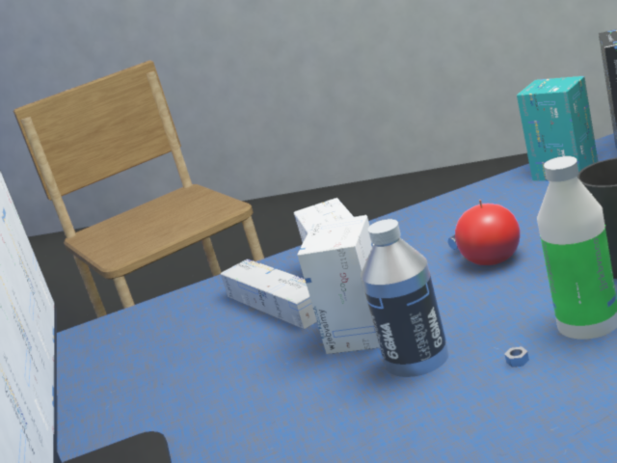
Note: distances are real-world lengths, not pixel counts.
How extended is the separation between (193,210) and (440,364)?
1734 mm

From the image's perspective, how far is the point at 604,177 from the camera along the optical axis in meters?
1.03

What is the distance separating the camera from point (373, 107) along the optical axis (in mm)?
3746

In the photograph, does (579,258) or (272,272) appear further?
(272,272)

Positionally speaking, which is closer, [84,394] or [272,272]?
[84,394]

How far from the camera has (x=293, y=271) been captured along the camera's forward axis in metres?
1.26

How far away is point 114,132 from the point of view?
2.69 metres

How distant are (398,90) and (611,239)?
2.76m

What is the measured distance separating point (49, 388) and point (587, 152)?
80.0 cm

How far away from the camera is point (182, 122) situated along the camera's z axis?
397.3cm

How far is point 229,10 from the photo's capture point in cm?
371.6

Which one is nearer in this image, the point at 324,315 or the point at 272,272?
the point at 324,315

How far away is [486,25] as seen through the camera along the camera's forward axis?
138.10 inches

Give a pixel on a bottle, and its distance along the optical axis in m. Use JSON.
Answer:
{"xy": [402, 304], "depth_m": 0.911}

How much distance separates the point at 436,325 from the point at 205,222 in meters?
1.61

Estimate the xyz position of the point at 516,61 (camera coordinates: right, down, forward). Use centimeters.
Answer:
(78.3, -64.1, 353.7)

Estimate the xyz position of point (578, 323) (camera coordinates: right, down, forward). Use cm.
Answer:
(26.4, 9.0, 91.6)

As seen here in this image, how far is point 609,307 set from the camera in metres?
0.91
